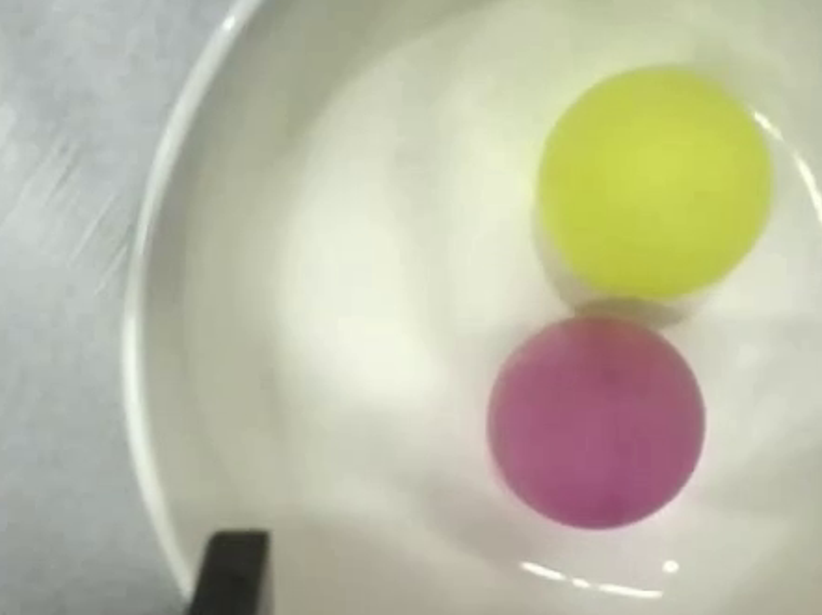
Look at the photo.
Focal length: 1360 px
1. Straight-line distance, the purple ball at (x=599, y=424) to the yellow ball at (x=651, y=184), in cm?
4.6
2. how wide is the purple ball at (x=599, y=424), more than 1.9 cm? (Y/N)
Y
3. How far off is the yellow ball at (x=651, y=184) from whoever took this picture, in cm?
22.3
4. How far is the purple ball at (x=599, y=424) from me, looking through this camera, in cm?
24.6
